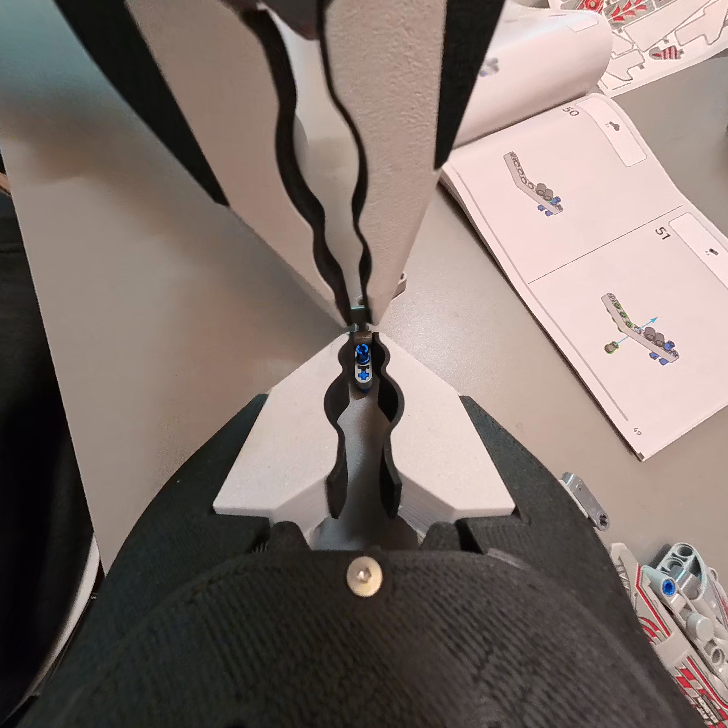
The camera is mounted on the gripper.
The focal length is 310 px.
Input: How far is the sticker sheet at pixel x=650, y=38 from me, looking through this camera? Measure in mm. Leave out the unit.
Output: 214
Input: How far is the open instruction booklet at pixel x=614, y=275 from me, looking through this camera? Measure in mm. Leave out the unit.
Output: 167
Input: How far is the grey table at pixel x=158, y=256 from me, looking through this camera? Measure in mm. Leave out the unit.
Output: 165
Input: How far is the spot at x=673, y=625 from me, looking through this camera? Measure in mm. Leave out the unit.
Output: 108
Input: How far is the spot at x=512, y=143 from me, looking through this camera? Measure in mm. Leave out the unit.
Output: 184
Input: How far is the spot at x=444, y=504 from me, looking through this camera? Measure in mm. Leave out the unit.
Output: 64
